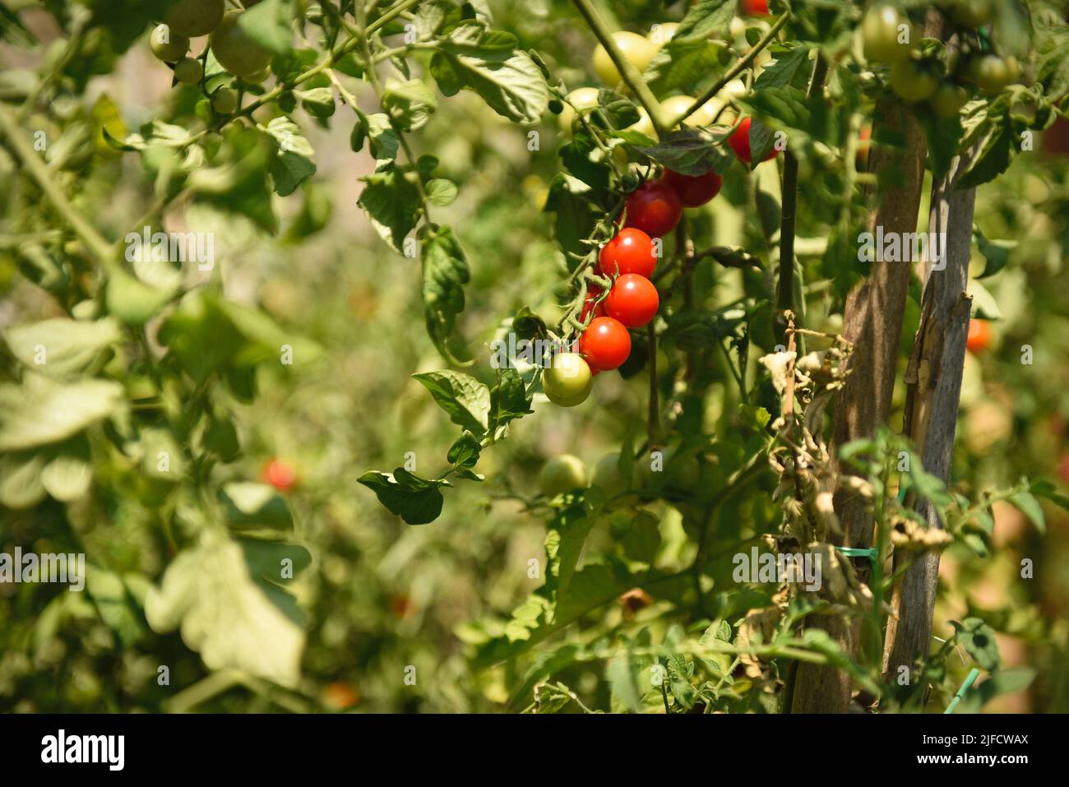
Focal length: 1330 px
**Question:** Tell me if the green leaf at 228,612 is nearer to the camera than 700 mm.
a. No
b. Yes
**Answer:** b.

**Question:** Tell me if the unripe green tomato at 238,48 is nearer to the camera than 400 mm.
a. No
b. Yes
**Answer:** a.

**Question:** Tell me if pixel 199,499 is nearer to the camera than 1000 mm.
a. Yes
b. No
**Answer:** a.

